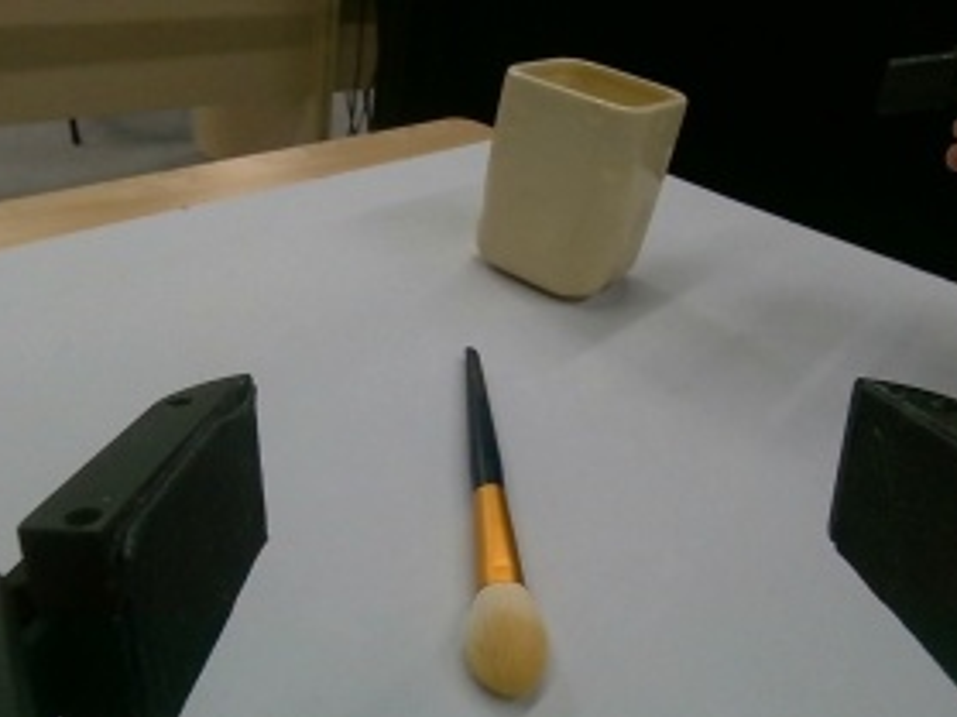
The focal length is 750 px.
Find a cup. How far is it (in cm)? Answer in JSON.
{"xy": [588, 125], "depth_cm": 36.9}
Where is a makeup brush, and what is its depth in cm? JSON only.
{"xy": [505, 643], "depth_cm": 21.8}
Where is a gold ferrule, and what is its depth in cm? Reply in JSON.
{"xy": [495, 543], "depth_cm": 25.4}
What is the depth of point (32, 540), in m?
0.062
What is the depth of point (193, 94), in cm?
169.2
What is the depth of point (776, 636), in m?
0.258
